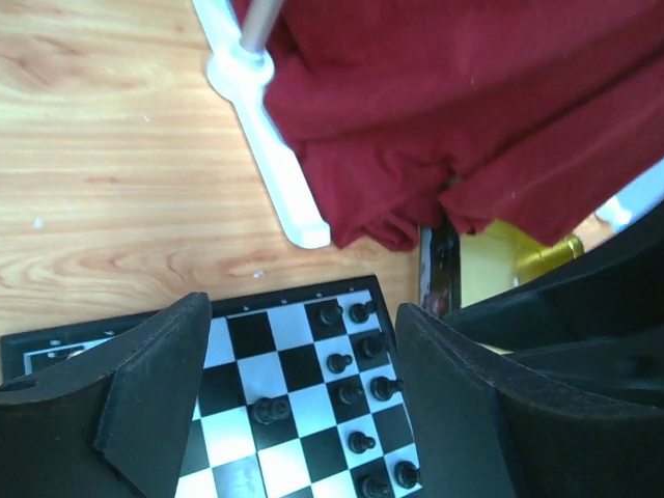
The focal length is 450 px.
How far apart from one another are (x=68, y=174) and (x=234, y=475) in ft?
0.812

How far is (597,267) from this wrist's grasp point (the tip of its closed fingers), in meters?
0.107

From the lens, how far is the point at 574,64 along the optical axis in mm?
286

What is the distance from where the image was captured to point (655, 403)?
130 millimetres

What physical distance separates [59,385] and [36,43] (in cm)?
39.1

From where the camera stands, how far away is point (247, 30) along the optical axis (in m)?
0.375

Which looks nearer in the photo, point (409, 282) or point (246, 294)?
point (246, 294)

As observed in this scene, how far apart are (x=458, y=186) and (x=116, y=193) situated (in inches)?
10.43

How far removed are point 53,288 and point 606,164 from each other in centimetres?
37.7

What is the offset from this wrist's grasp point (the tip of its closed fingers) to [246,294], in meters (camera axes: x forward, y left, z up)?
(0.206, 0.059, -0.016)

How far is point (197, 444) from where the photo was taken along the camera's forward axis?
284 millimetres

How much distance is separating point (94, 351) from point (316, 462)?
0.857 ft

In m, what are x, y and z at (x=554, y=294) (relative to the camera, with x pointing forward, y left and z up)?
(0.177, -0.085, -0.017)

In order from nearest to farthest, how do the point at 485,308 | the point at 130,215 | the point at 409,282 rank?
the point at 485,308 < the point at 130,215 < the point at 409,282

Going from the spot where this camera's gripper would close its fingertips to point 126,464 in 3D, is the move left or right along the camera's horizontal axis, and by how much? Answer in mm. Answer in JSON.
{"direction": "left", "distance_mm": 27}

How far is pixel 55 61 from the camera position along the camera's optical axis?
0.351 metres

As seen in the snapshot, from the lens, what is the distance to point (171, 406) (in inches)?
4.11

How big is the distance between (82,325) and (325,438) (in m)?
0.185

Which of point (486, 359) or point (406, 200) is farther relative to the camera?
point (406, 200)

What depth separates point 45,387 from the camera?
0.068m

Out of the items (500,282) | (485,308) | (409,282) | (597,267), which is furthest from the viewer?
(500,282)

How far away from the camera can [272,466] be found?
30.0 centimetres

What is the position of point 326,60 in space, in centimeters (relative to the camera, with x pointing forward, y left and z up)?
(41.3, 0.6, 17.3)

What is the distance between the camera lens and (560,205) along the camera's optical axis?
33.3 centimetres

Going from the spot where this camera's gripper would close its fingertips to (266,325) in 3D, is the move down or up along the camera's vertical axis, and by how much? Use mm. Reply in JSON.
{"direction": "down", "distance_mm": 37}

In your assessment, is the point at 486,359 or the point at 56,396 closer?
the point at 56,396

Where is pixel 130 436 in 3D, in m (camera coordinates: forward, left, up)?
(0.080, 0.037, -0.035)
